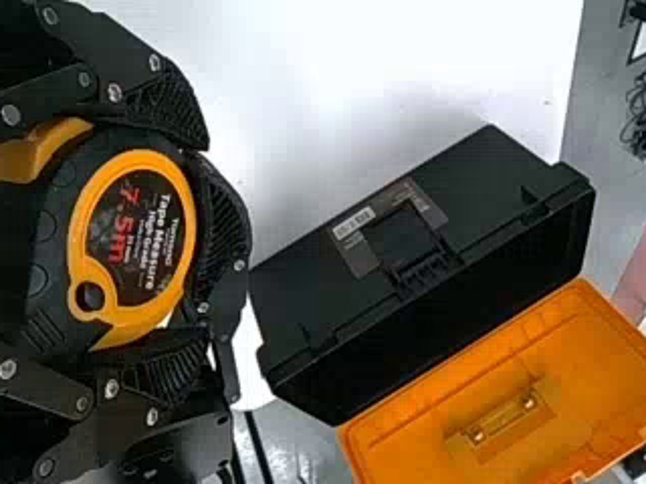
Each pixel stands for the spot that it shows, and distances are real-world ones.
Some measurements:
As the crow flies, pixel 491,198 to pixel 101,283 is 37.1 centimetres.
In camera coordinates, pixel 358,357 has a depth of 56.8 centimetres.
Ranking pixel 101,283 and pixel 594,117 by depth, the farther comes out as pixel 594,117.
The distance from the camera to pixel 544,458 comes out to 45.1 centimetres.
